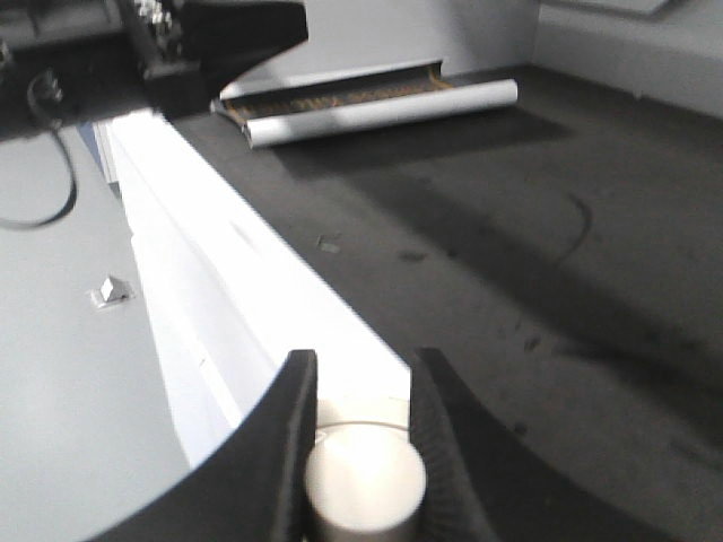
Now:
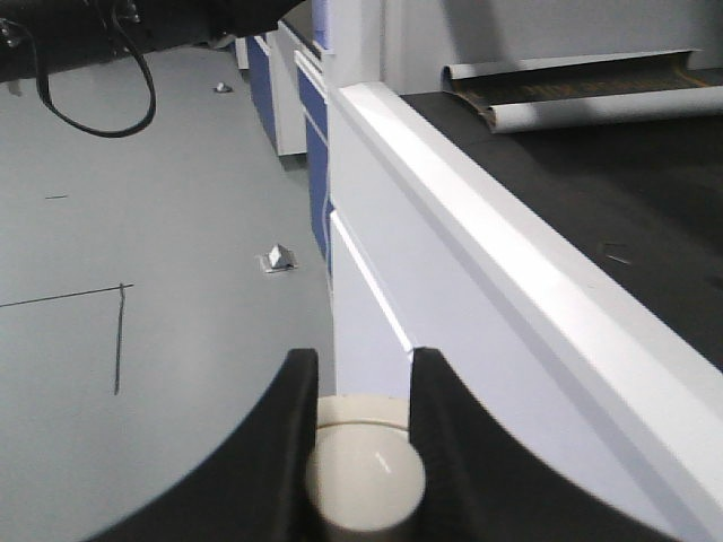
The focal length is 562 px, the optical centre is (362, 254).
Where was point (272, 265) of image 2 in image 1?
[105, 299]
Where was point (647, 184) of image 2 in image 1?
[377, 181]
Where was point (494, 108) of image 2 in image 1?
[249, 125]
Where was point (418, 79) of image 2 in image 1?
hidden
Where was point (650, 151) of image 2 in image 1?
[389, 152]
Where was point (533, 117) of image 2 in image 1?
[286, 130]
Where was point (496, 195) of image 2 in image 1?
[235, 204]
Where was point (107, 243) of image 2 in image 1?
out of view
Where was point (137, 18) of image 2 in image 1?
moved
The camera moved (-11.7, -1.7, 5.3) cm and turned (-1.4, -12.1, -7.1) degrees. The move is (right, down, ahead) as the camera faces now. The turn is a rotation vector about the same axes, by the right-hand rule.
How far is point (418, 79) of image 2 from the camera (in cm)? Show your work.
Same point in image 1: hidden, so can't triangulate
Estimated depth ≈ 75.5 cm
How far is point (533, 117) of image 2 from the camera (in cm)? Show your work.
Same point in image 1: (286, 130)
Lens distortion: small
Corrected for the turn = (286, 130) rotated by (1.4, 12.1, 7.1) degrees = (422, 115)
Disparity in x = 422 - 533 = -111 px
Pixels from centre = 422 - 362 = 60 px
Depth = (focal length · move right - pixels from centre · move ahead) / disparity = (562 · (-11.7) - 60 · 5.3) / (-111) = (-6575.4 - 318) / (-111) = -6893.4 / (-111) = 62.1 cm
